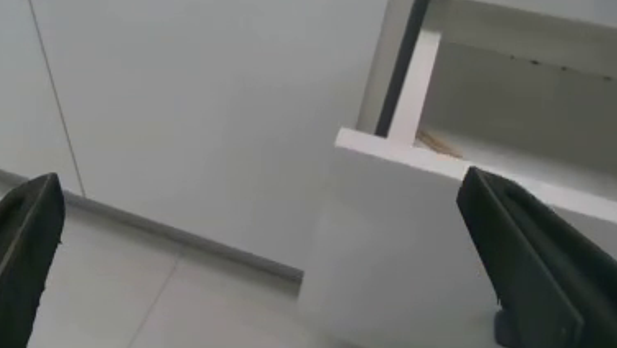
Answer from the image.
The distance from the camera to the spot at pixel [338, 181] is 13.4 inches.
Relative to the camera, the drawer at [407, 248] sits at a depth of 14.4 inches.
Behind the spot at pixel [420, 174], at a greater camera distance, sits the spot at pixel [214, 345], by 17.8 inches.
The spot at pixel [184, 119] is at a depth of 25.0 inches.
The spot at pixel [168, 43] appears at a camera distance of 22.4 inches.
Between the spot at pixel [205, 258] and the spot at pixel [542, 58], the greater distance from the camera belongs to the spot at pixel [205, 258].
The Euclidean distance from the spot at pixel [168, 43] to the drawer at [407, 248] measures 13.7 inches.
